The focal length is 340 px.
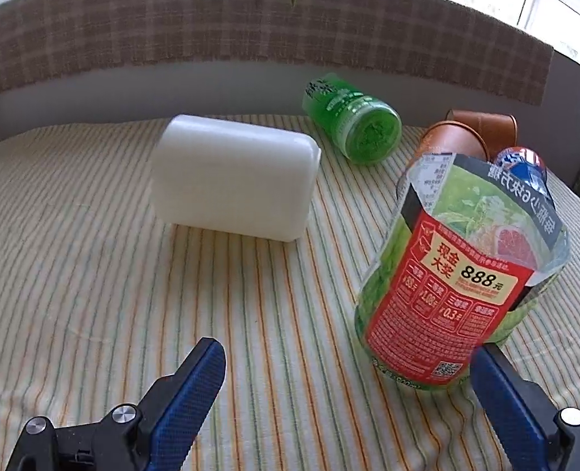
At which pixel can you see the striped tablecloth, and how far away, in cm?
[64, 290], 18.4 cm

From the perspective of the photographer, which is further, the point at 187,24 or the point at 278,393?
the point at 187,24

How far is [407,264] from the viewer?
0.417ft

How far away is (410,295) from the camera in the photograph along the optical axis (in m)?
0.129

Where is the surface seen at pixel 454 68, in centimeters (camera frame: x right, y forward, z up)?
(23.7, 43.0, 25.6)

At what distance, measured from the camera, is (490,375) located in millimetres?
82

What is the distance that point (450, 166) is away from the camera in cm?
12.5

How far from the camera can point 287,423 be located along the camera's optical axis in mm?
142

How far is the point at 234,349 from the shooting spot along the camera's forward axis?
6.72 inches

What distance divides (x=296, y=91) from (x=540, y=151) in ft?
1.687

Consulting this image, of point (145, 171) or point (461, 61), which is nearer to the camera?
point (145, 171)

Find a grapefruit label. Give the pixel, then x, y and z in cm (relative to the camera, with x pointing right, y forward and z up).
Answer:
(454, 279), at (5.8, 11.0, -1.5)

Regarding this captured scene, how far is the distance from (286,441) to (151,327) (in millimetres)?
93

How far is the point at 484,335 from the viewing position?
0.119 meters

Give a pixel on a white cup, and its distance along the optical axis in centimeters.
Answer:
(237,184), 19.4 centimeters

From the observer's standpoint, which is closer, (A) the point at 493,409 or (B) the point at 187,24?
(A) the point at 493,409

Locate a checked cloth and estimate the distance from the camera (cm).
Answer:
(231, 22), 35.8 cm

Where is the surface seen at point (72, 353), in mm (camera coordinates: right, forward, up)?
(-123, 155, -61)

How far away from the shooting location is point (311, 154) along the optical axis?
0.200 meters

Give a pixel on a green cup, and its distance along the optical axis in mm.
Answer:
[352, 125], 295 mm

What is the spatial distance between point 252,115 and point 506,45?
408 mm

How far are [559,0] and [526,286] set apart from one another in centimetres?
180.2
